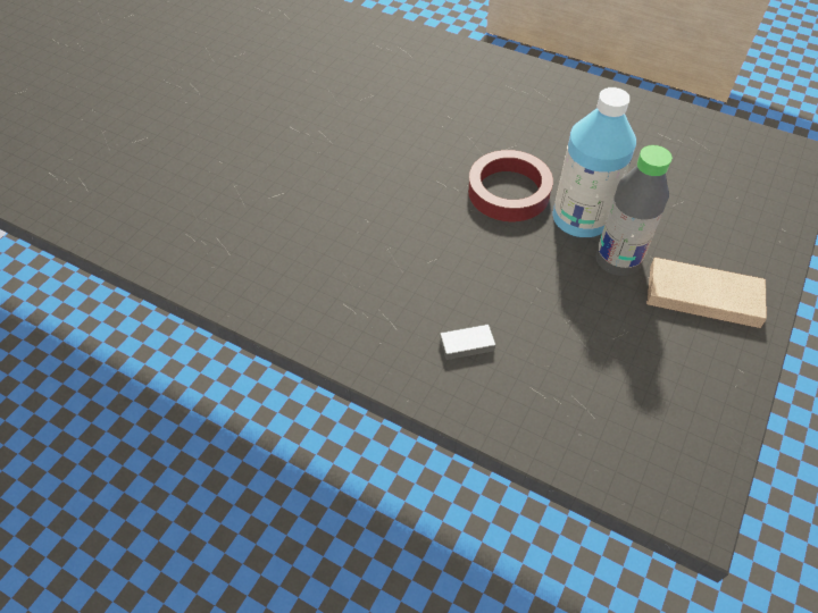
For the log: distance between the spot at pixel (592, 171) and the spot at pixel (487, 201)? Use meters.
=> about 0.13 m
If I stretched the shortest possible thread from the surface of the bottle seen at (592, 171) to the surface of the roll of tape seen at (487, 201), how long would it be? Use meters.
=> about 0.01 m
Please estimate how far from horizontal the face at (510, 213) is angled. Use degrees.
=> about 90°
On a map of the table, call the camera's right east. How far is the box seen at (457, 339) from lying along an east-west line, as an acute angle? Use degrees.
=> about 12°
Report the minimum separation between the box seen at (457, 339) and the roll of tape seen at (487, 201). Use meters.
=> about 0.16 m
